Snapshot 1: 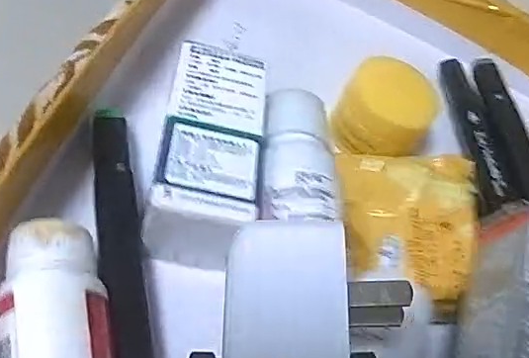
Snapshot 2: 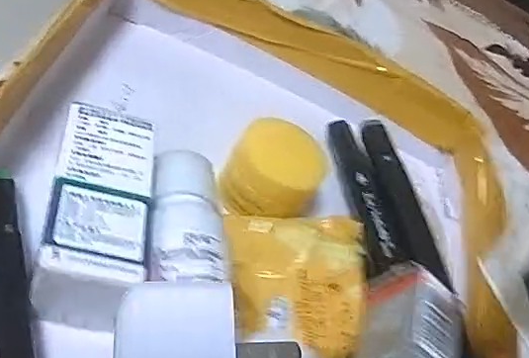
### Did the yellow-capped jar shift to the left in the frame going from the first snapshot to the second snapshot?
Yes

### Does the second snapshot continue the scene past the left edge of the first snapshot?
No

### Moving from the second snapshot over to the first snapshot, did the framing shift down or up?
Down

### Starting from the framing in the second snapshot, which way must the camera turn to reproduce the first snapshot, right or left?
Left

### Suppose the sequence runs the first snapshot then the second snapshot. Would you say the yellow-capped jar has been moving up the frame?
No

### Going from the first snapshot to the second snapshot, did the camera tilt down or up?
Up

